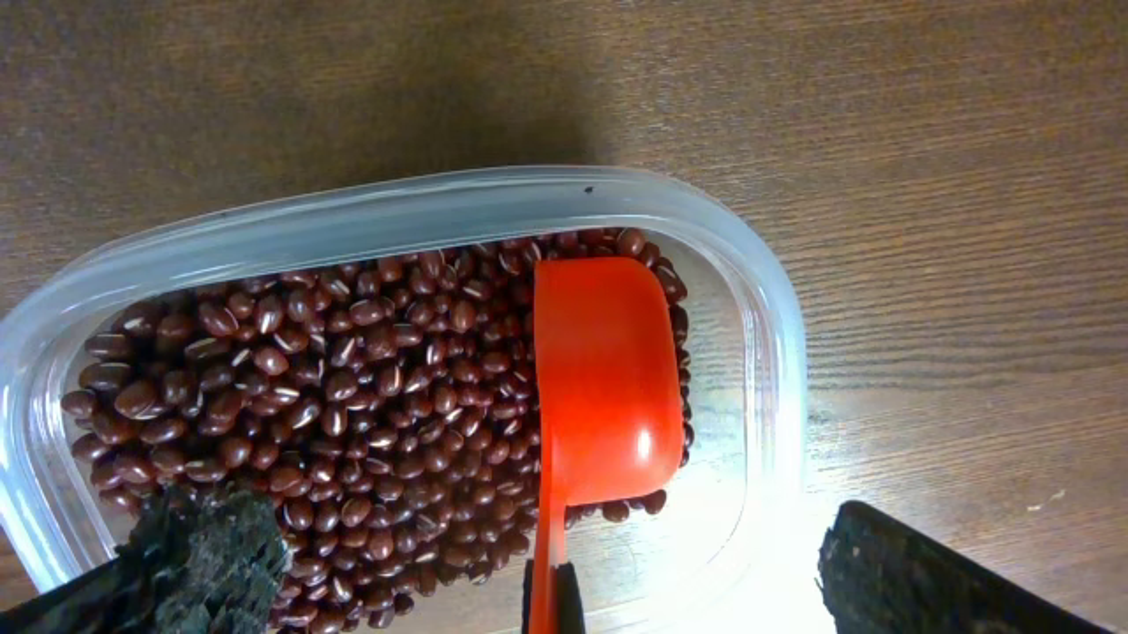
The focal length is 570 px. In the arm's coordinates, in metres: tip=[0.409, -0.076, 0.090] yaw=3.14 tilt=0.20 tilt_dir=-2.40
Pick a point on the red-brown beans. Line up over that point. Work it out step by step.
Red-brown beans: at (355, 425)
Spot straight below the gripper: (529, 394)
Error right in the picture ≈ -0.041 m
Error up in the picture ≈ -0.003 m
Picture right, in the arm's axes = (cos(yaw), sin(yaw)) = (cos(3.14), sin(3.14)) = (-1.000, 0.002)
Picture up, in the arm's axes = (-sin(yaw), cos(yaw)) = (-0.002, -1.000)
Move = error right * picture right + error up * picture up = -0.041 * (-1.000, 0.002) + (-0.003) * (-0.002, -1.000) = (0.041, 0.003) m
Target = tip + move = (0.409, -0.076) + (0.041, 0.003) = (0.450, -0.073) m
Distance to move = sqrt(0.041^2 + 0.003^2) = 0.041 m
Lined up before the move (within 0.02 m)? 0.041 >= 0.02, so no
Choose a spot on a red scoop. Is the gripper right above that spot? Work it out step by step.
Red scoop: at (608, 388)
Spot straight below the gripper: (529, 394)
Error right in the picture ≈ 0.015 m
Error up in the picture ≈ 0.011 m
Picture right, in the arm's axes = (cos(yaw), sin(yaw)) = (cos(3.14), sin(3.14)) = (-1.000, 0.002)
Picture up, in the arm's axes = (-sin(yaw), cos(yaw)) = (-0.002, -1.000)
Move = error right * picture right + error up * picture up = 0.015 * (-1.000, 0.002) + 0.011 * (-0.002, -1.000) = (-0.015, -0.011) m
Target = tip + move = (0.409, -0.076) + (-0.015, -0.011) = (0.394, -0.087) m
Distance to move = sqrt((-0.015)^2 + (-0.011)^2) = 0.019 m
Lined up (within 0.02 m)? 0.019 < 0.02, so yes
